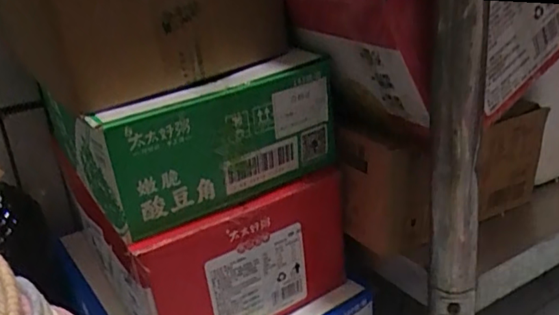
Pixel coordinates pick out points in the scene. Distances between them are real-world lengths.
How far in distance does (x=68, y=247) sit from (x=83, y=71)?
1.298ft

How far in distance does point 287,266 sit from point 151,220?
17.0cm

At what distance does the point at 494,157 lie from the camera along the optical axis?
2.146 ft

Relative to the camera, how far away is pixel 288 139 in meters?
0.571

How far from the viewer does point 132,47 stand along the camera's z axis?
0.502 m

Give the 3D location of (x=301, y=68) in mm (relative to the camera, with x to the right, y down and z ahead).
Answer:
(22, -91, 563)

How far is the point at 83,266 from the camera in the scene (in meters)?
0.751

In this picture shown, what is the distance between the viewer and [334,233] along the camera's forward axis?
63.4 centimetres

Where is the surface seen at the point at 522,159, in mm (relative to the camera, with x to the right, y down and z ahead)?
(315, 3, 711)

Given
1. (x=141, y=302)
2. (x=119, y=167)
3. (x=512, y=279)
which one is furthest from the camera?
(x=512, y=279)

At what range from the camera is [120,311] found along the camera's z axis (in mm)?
659

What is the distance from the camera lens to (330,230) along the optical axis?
63.0 cm

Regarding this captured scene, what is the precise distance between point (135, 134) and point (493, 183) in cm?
44.6

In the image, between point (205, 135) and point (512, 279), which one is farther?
point (512, 279)

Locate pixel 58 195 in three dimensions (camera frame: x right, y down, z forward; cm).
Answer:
(-32.8, 5.6, 81.4)

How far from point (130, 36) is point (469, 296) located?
1.402 ft

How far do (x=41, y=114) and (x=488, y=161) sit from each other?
23.56 inches

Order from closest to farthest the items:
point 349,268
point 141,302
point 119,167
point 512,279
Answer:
point 119,167 → point 141,302 → point 512,279 → point 349,268

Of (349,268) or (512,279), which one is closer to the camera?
(512,279)

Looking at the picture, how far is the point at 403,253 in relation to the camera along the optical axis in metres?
0.635

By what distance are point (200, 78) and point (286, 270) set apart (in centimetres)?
23.4

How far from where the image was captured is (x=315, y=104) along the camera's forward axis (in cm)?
57.4

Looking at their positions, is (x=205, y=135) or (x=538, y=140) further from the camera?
(x=538, y=140)
